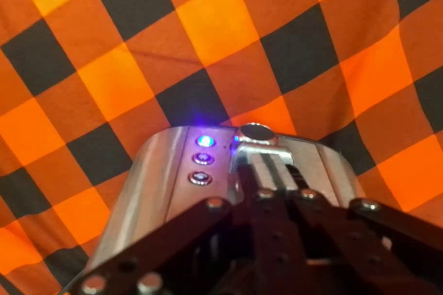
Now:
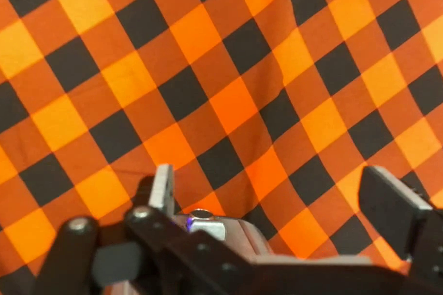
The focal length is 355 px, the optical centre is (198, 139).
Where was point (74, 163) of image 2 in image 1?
[75, 37]
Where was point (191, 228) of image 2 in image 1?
[235, 155]
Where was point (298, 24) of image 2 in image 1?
out of view
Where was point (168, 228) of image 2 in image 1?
on the gripper
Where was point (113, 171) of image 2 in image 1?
[129, 53]
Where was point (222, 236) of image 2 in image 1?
[288, 173]
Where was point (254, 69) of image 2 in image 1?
out of view
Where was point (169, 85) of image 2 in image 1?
out of view
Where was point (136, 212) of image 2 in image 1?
on the gripper
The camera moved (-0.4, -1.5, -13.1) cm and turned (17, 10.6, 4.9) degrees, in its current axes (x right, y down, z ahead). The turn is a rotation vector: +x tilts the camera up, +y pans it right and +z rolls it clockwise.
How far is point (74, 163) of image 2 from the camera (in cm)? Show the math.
Match in image 1: (75, 37)
Lens distortion: small
Corrected for the turn = (75, 37) rotated by (-17, -10.6, -4.9) degrees = (-3, 155)
Disparity in x = -3 - 74 = -77 px
Pixels from centre = -3 - 198 = -201 px
Depth = (focal length * move right - pixels from centre * move ahead) / disparity = (355 * (-0.4) - (-201) * (-13.1)) / (-77) = (-142 - 2633.1) / (-77) = -2775.1 / (-77) = 36.0 cm
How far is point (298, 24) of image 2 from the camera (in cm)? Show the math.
Match in image 1: out of view, so can't triangulate
Estimated depth ~ 36.7 cm
